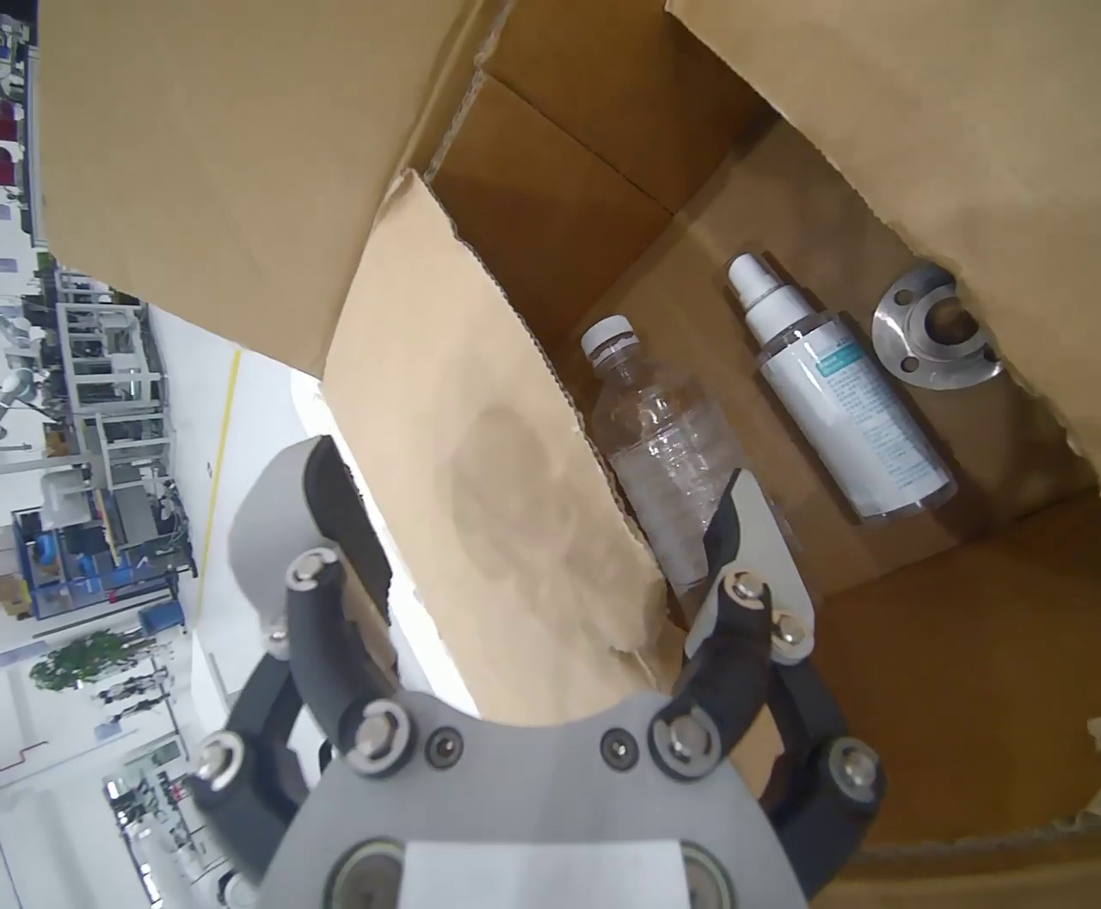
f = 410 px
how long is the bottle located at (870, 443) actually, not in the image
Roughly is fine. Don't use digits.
One hundred thirty-nine millimetres
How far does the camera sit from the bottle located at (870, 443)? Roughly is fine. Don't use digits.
One hundred sixty-eight millimetres
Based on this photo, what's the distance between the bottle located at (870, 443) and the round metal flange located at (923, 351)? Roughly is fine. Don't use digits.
Fifty-three millimetres
